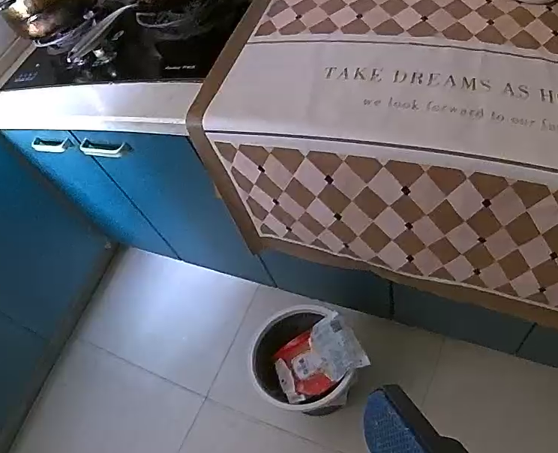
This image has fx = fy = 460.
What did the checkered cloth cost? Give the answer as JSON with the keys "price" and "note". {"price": null, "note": "The photo doesn't show what the cloth cost, so I can't tell."}
Give me the direct distance from the trash bin @ x=302, y=360 to the point at x=460, y=83. 0.695 m.
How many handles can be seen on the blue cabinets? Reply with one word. Two
Looking at this photo, would you say the trash bin @ x=302, y=360 is nearer to the camera than the point at x=490, y=292? No.
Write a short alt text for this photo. Kitchen seen from above, with cabinets and floor
Using depth, how far is the point at x=275, y=15 from the point at x=490, y=292? 0.653 m.
